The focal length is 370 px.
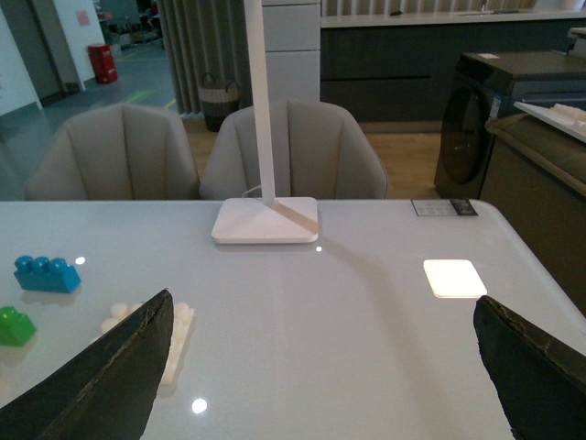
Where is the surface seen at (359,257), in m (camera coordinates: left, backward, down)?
(-0.129, -0.709, 0.063)

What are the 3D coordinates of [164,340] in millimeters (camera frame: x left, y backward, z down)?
(33, -93, 30)

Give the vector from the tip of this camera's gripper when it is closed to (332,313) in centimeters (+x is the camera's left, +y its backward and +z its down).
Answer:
(-5.6, -48.4, 12.1)

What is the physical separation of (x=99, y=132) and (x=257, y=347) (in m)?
0.825

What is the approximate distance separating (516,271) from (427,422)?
36.8cm

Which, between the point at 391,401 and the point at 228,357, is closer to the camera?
the point at 391,401

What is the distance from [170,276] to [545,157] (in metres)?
1.324

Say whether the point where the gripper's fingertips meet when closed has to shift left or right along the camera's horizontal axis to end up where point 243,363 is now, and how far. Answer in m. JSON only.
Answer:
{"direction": "left", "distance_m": 0.078}

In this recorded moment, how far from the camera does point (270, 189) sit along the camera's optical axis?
0.825 meters

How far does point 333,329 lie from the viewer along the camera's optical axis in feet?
1.829

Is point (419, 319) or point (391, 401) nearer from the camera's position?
point (391, 401)

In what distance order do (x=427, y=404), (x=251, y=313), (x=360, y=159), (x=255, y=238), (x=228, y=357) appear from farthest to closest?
(x=360, y=159) > (x=255, y=238) > (x=251, y=313) > (x=228, y=357) > (x=427, y=404)

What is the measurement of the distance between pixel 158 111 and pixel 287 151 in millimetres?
381

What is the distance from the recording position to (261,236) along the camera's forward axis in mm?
745

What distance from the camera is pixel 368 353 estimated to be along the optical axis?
1.705 ft

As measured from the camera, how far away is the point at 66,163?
1.003 metres

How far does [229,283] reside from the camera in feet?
2.122

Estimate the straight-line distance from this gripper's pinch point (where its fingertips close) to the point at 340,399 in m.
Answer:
0.417

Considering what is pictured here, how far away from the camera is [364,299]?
612mm

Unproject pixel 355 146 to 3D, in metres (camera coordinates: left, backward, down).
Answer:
(-0.175, -1.022, -0.219)

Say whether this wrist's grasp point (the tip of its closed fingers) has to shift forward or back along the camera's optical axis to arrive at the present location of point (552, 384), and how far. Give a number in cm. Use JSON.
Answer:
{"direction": "back", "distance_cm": 2.7}

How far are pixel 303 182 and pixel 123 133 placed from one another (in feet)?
1.775

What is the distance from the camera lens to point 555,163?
1229mm

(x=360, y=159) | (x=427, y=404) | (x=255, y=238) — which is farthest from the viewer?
(x=360, y=159)

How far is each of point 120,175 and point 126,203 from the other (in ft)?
0.593

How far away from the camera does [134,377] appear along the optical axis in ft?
0.259

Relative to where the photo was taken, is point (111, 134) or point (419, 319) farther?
point (111, 134)
